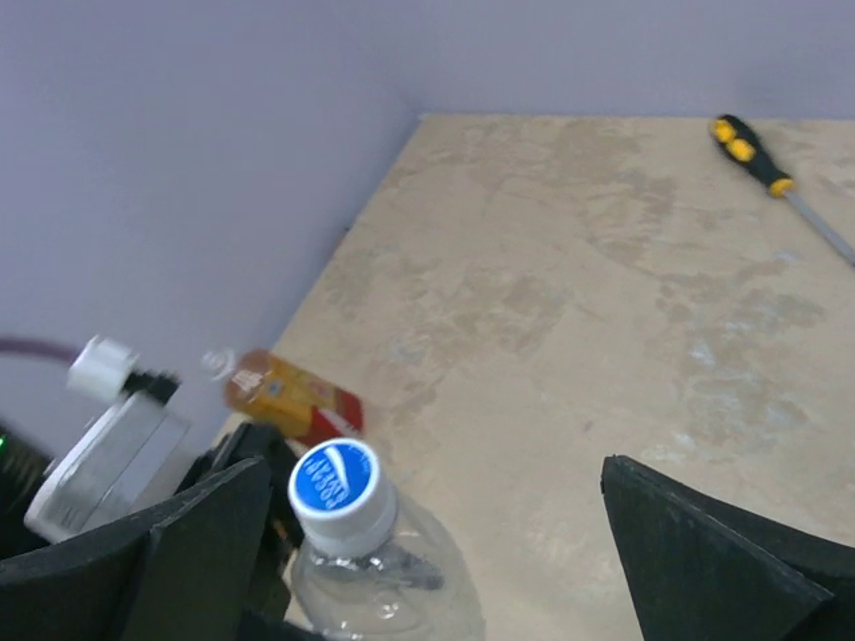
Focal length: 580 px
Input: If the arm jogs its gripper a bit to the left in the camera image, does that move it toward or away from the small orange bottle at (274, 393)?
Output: toward
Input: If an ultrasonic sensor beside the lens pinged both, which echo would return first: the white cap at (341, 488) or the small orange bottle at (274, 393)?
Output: the white cap
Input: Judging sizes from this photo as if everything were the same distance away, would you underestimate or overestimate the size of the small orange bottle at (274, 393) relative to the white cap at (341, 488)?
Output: underestimate
